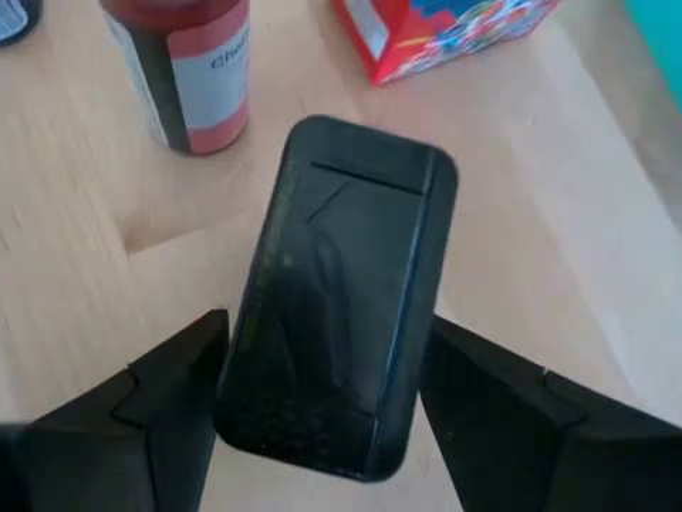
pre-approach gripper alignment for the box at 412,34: 3 cm to the right / 7 cm up
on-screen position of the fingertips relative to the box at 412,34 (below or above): below
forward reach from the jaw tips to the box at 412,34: 6 cm
